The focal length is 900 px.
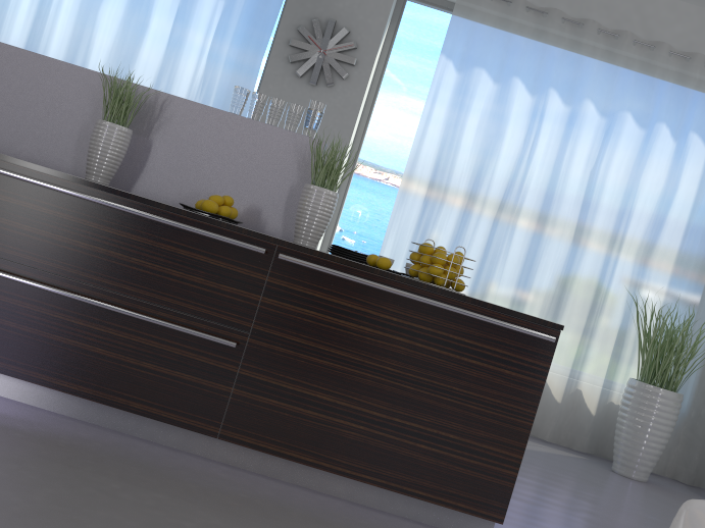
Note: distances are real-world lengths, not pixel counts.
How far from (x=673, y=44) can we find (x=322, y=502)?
16.4 feet

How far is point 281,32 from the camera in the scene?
6715 mm

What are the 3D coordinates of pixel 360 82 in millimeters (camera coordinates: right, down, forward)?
(62, -1344, 6682)

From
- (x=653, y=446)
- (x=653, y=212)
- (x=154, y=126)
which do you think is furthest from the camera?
(x=653, y=212)

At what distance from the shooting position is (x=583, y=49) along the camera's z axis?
6.65m

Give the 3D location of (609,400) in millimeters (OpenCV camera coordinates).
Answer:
(1922, 1020, 6658)

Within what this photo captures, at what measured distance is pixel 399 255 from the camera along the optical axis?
22.0ft

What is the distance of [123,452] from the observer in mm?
3155

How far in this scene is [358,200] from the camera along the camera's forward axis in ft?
22.8

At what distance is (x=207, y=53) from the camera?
6.78m

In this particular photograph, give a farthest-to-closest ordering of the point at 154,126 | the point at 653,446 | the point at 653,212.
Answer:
the point at 653,212 > the point at 653,446 > the point at 154,126

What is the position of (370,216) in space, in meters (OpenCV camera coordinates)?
(0.14, -0.36, 6.94)

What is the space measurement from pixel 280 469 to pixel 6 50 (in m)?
2.08

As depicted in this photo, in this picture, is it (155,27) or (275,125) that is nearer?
(275,125)

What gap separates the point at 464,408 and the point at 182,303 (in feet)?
3.60

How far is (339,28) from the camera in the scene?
22.0ft

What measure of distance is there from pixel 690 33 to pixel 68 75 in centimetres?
482

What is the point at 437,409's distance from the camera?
10.8ft

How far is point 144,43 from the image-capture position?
6887mm

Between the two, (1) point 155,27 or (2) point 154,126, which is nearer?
(2) point 154,126

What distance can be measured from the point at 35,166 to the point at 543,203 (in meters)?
4.16

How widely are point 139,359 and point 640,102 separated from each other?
4.69 m

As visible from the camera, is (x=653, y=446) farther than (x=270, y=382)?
Yes
